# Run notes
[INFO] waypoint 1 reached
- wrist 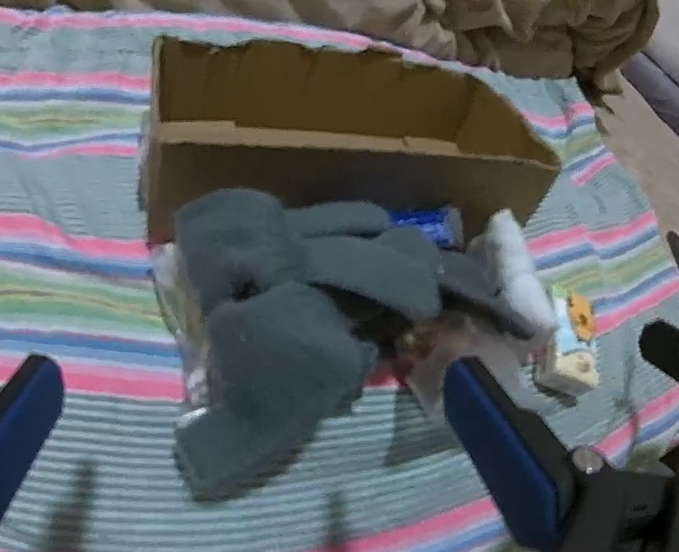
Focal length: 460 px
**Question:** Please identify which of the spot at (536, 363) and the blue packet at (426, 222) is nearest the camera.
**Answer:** the blue packet at (426, 222)

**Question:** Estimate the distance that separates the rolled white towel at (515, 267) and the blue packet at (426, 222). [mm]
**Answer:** 73 mm

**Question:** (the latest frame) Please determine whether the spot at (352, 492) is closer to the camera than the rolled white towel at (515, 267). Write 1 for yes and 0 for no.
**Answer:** 1

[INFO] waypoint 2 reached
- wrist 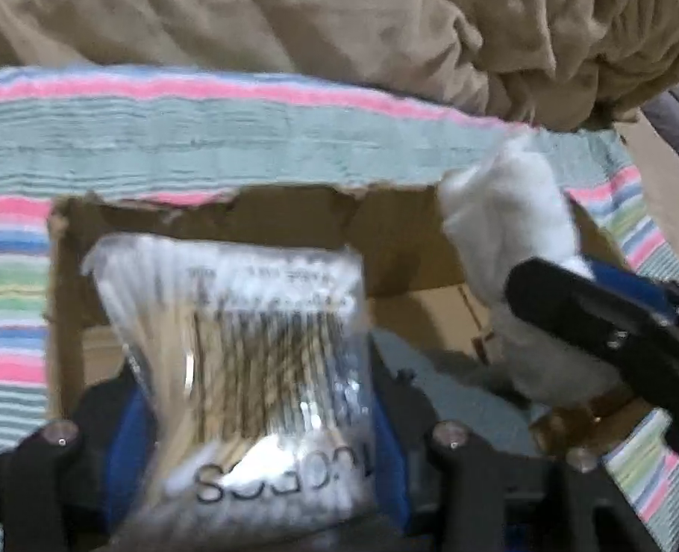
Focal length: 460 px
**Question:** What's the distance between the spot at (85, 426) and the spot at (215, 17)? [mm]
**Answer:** 280 mm

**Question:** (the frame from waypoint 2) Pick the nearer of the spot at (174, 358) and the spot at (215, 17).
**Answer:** the spot at (174, 358)

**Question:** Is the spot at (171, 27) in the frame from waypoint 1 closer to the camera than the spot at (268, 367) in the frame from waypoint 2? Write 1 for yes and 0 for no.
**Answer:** 0

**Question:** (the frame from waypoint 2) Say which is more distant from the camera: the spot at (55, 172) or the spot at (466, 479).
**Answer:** the spot at (55, 172)

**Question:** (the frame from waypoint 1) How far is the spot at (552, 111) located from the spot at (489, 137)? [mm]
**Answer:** 247 mm

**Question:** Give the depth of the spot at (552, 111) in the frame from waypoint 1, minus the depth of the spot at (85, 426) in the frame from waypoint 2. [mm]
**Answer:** 440 mm

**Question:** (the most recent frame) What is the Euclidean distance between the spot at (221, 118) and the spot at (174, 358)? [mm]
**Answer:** 202 mm

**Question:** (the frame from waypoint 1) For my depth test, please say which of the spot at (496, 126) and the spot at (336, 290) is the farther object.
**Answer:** the spot at (496, 126)

